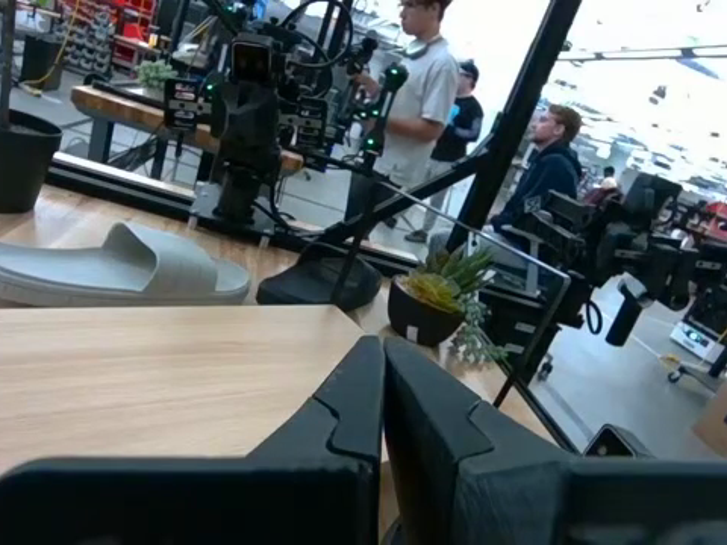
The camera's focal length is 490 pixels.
Is the spot at (297, 321) further back in the scene than the spot at (43, 235)? (yes/no)
Answer:
No
The spot at (259, 430) to the spot at (309, 223), how far? Answer in a sentence.
Answer:
The distance is about 20.4in.
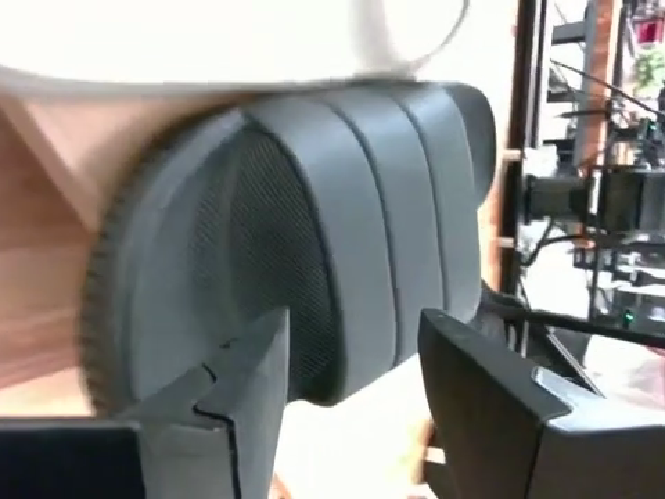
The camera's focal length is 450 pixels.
Is the spot at (362, 121) further back in the scene than the spot at (554, 219)? (yes/no)
Answer:
No
The spot at (406, 160) to the spot at (362, 121), how far? Answer in a sentence.
Answer:
The distance is about 0.8in.
